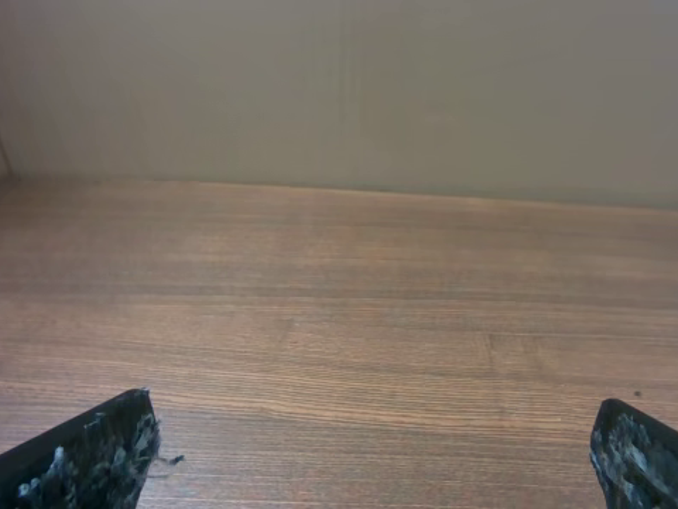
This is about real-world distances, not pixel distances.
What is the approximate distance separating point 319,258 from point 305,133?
0.21 metres

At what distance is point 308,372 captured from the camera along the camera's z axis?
1.121 ft

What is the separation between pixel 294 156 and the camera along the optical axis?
633 millimetres

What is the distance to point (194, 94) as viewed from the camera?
610 mm

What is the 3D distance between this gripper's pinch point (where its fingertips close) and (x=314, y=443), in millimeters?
213

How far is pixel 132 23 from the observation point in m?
0.58

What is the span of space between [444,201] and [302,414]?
0.38 metres

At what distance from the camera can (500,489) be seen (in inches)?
10.10

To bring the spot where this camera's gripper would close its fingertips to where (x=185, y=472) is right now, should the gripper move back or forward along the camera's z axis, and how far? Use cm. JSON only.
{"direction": "forward", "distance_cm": 18.1}

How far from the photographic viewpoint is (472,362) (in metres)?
0.35

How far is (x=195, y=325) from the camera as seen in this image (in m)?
0.39

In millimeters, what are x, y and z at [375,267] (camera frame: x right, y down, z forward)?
(38, 13, 463)

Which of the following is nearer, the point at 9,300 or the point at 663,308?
the point at 663,308

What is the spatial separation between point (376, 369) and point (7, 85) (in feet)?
2.07

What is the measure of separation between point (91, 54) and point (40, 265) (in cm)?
29.3

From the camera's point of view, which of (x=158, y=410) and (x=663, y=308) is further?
(x=663, y=308)

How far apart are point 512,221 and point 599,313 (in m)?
0.18

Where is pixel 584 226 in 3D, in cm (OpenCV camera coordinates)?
(30.2, -3.4, 53.7)

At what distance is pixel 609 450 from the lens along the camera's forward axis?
8.4 cm

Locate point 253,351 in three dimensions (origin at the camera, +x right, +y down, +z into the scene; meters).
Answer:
(-0.065, 0.075, 0.363)

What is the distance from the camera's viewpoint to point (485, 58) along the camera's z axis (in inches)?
21.08

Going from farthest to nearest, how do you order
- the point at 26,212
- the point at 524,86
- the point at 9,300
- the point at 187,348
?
the point at 26,212
the point at 524,86
the point at 9,300
the point at 187,348

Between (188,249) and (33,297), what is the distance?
0.14 m

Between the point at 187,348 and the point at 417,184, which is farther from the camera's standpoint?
the point at 417,184

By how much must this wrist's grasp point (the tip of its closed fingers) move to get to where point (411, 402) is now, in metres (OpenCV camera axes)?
(0.043, 0.069, 0.220)

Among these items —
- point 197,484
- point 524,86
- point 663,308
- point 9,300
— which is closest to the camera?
point 197,484

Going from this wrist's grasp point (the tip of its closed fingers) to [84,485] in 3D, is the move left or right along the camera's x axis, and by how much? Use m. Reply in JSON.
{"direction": "left", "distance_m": 0.049}
